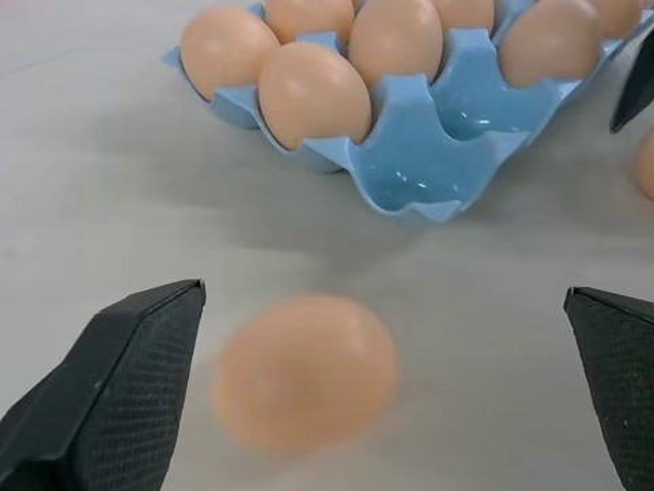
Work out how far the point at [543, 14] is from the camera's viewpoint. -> 8.4 in.
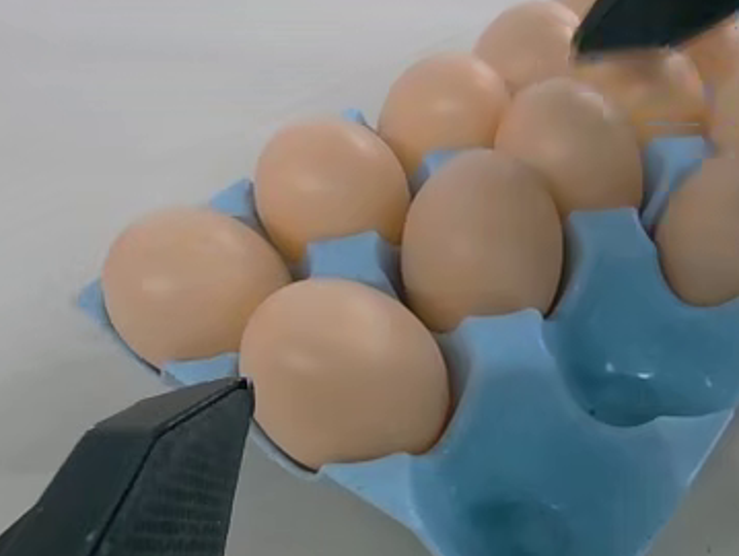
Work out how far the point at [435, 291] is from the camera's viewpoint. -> 7.4 in.
